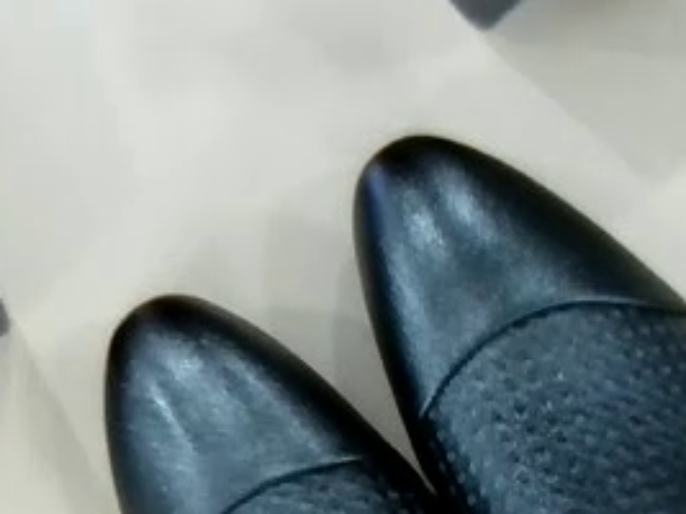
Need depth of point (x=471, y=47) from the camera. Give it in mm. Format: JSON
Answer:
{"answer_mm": 283}
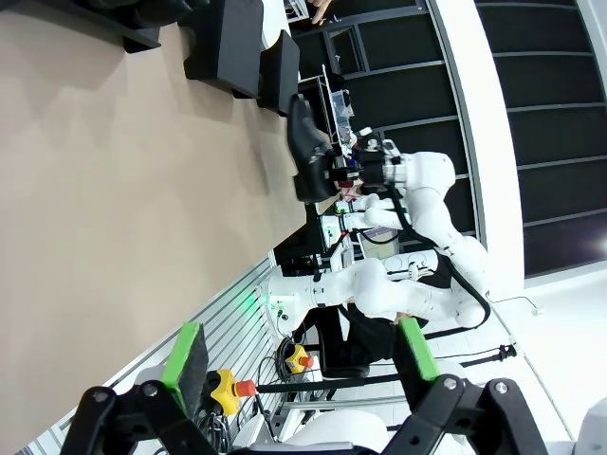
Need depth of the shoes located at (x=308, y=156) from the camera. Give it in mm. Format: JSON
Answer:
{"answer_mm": 809}
